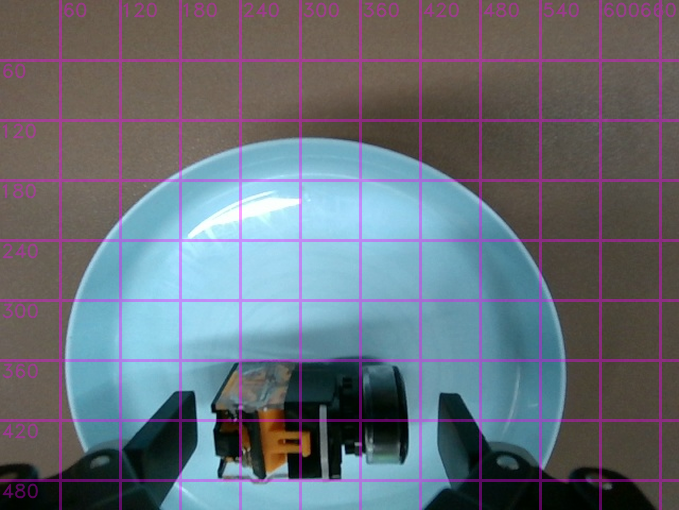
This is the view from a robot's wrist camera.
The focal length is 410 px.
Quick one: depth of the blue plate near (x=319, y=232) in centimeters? 15.1
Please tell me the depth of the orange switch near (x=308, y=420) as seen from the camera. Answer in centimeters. 13.6
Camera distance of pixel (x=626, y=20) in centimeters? 14.1
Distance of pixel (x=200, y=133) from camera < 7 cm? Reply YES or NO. NO
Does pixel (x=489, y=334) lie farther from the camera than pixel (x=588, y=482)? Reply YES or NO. YES
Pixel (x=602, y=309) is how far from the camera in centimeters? 16.2
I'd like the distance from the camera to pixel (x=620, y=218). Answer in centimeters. 15.5
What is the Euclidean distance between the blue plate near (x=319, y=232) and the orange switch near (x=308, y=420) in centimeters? 6.5
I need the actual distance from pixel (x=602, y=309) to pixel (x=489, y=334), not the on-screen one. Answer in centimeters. 4.8
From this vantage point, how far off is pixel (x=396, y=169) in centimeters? 13.9
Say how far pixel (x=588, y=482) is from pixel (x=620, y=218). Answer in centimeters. 10.2
